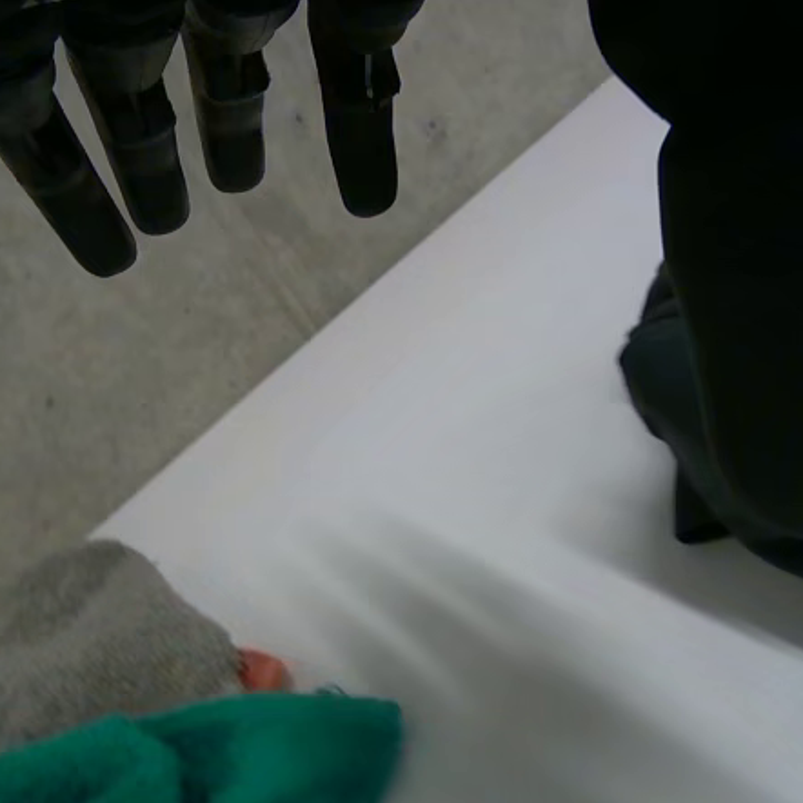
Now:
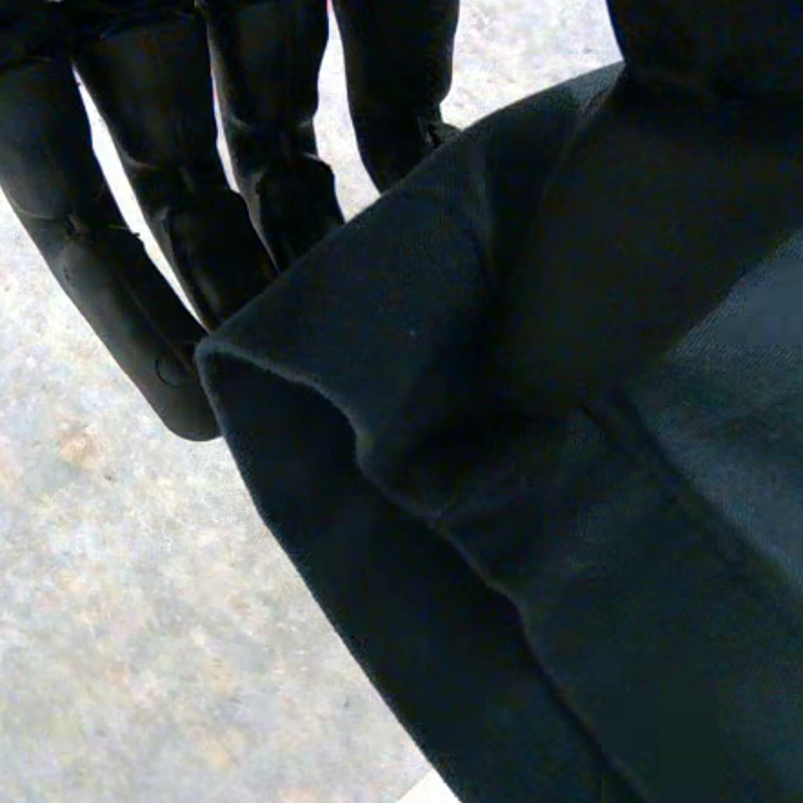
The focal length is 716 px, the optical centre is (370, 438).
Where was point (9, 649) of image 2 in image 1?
out of view
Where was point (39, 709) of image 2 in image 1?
out of view
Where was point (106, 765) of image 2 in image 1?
out of view
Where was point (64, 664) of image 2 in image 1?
out of view
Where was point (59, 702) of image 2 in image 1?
out of view
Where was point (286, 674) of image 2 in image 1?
out of view
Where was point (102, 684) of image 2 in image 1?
out of view
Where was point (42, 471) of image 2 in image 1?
out of view
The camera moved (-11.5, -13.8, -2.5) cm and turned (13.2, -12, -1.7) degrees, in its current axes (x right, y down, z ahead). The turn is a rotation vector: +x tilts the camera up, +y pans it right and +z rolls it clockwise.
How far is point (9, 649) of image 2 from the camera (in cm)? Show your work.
In image 1: out of view, so can't triangulate
Estimated depth: about 53.4 cm
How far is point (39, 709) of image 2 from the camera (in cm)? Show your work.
In image 1: out of view, so can't triangulate
Estimated depth: about 54.0 cm
